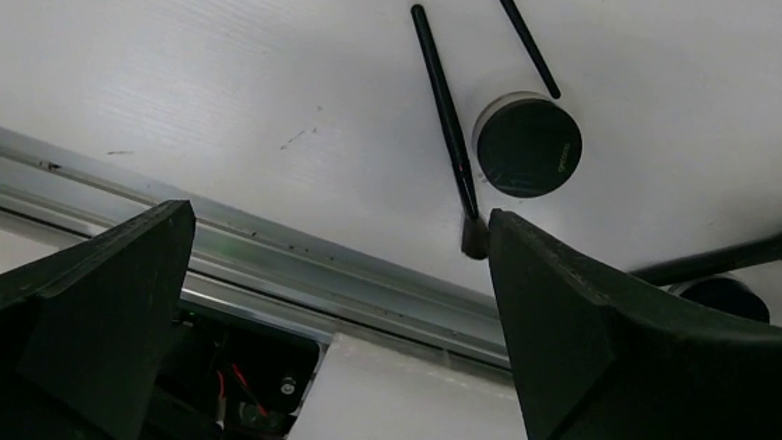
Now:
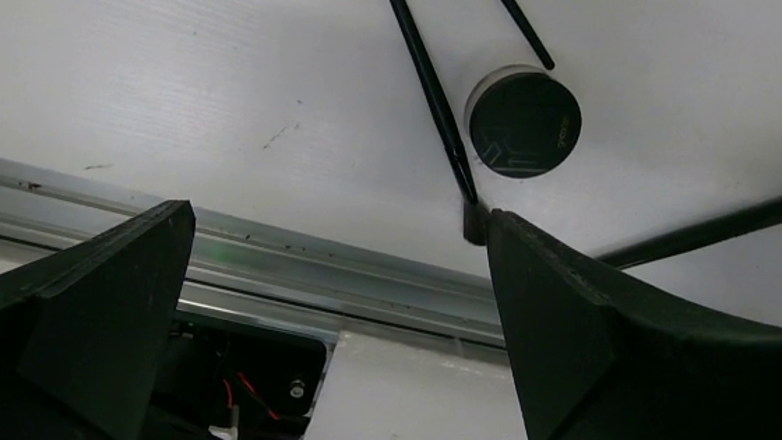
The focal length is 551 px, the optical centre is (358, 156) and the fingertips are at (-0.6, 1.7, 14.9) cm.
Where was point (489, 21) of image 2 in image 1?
[504, 49]
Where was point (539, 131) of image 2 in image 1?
[542, 154]
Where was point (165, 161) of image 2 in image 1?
[185, 153]
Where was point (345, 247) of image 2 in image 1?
[347, 251]
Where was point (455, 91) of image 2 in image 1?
[466, 111]
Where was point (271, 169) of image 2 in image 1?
[286, 170]
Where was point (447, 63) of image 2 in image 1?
[460, 85]
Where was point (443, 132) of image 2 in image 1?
[451, 147]
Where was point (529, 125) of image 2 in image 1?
[534, 147]
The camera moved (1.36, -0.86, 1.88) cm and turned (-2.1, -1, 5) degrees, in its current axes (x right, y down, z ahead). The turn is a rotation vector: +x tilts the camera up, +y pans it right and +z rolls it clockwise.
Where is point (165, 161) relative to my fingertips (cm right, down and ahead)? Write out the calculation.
Match in image 1: (185, 153)
Lens distortion: small
With the camera's turn undone = (185, 153) rotated by (2.1, 1, -5) degrees = (195, 147)
Disparity in x = 195 - 165 = 30 px
Pixels from centre = 195 - 358 = -163 px
Depth = (focal length × move right - pixels from centre × move ahead) / disparity = (551 × 1.36 - (-163) × 1.88) / 30 = (749.36 - (-306.44)) / 30 = 1055.8 / 30 = 35.2 cm
Right of the camera = (x - centre x) × depth / focal length = (165 - 358) × 35.2 / 551 = -12.3 cm
Down from the camera = (y - centre y) × depth / focal length = (161 - 156) × 35.2 / 551 = 0.3 cm
Offset = (right, down, depth) - fingertips = (-12.3, 0.3, 35.2) - (-0.6, 1.7, 14.9) = (-11.7, -1.4, 20.3) cm
Between the fingers? no
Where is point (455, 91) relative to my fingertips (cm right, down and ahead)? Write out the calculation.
Match in image 1: (466, 111)
Lens distortion: small
With the camera's turn undone = (466, 111) rotated by (2.1, 1, -5) degrees = (471, 81)
Disparity in x = 471 - 455 = 16 px
Pixels from centre = 471 - 358 = 113 px
Depth = (focal length × move right - pixels from centre × move ahead) / disparity = (551 × 1.36 - 113 × 1.88) / 16 = (749.36 - 212.44) / 16 = 536.92 / 16 = 33.6 cm
Right of the camera = (x - centre x) × depth / focal length = (455 - 358) × 33.6 / 551 = 5.9 cm
Down from the camera = (y - centre y) × depth / focal length = (91 - 156) × 33.6 / 551 = -4.0 cm
Offset = (right, down, depth) - fingertips = (5.9, -4.0, 33.6) - (-0.6, 1.7, 14.9) = (6.5, -5.7, 18.7) cm
Between the fingers? no
